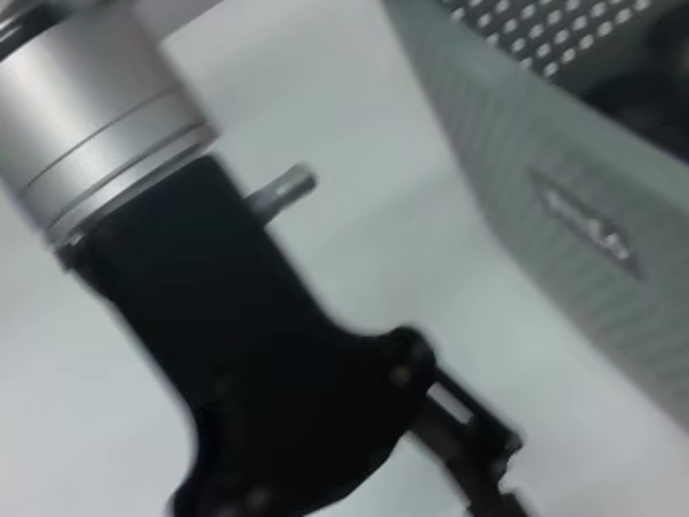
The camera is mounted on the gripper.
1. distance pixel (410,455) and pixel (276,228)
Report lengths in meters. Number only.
0.183
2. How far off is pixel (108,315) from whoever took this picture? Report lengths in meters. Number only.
0.633
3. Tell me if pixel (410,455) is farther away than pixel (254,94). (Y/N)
N.
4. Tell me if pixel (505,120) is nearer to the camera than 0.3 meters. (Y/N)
N.
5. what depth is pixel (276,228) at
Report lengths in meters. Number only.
0.625
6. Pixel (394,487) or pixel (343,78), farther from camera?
pixel (343,78)
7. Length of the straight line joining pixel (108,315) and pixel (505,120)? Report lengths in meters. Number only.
0.302
